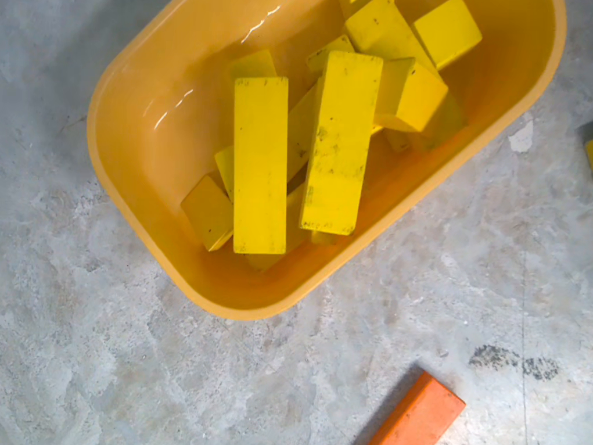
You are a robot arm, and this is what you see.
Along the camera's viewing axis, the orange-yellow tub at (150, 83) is 242 mm out.
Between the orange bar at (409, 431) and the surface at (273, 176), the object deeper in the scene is the orange bar at (409, 431).
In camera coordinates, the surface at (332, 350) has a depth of 277 mm.
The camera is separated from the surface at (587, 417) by 282 mm.
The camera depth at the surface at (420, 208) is 284 mm.
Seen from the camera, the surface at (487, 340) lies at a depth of 282 mm.
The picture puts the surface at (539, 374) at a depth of 282 mm.
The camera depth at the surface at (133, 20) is 282 mm.
